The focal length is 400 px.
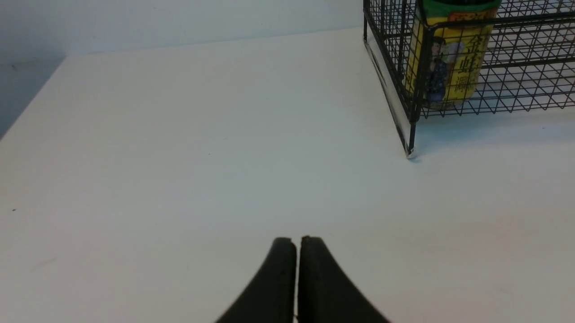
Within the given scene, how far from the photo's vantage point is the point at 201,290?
274mm

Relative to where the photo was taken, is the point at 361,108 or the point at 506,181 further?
the point at 361,108

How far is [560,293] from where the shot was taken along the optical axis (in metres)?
0.26

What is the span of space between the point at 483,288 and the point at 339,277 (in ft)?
0.69

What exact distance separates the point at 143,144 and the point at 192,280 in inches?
6.90

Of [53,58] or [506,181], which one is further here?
[53,58]

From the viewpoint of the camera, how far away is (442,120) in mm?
399

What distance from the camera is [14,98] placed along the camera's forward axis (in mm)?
509

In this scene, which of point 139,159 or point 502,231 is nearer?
point 502,231

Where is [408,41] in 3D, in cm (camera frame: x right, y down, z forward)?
(10.8, -11.4, 37.1)

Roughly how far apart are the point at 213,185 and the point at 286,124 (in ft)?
0.35

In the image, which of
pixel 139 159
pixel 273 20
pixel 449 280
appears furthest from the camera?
pixel 273 20

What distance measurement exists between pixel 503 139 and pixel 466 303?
182mm

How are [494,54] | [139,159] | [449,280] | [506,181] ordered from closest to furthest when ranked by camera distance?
[449,280] < [506,181] < [139,159] < [494,54]

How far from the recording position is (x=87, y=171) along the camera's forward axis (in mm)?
375

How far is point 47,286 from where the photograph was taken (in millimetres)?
283

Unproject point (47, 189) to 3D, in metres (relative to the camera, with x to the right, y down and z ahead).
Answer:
(-0.213, 0.020, 0.359)

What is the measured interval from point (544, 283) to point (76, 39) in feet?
1.94

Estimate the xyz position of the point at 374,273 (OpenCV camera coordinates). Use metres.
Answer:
(0.058, 0.073, 0.274)

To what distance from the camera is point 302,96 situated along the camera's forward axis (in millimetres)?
449

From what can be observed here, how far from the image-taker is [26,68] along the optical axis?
0.57m

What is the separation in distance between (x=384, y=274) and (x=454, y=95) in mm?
156

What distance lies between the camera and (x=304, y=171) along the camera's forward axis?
1.168ft
